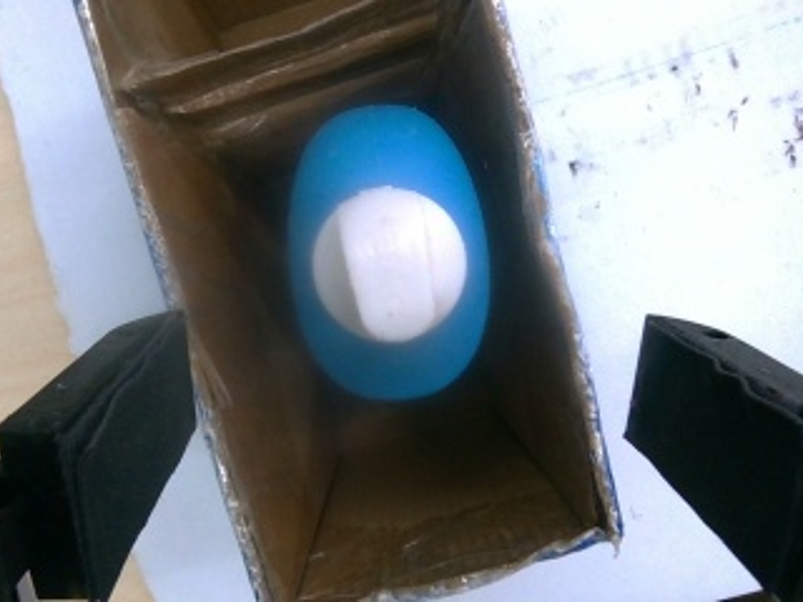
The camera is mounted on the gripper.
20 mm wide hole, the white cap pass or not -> no
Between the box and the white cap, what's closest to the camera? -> white cap
